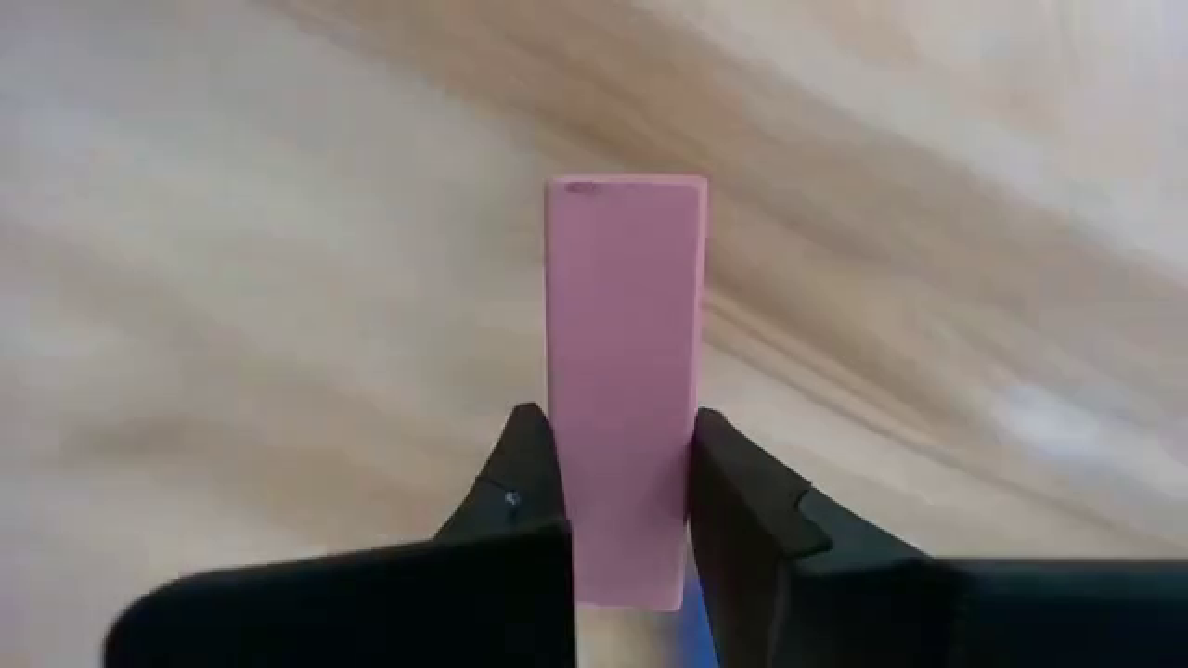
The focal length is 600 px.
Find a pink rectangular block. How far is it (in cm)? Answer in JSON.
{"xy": [624, 225], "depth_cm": 8.7}
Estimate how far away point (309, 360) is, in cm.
15.2
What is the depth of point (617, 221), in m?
0.09
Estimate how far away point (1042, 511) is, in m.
0.16
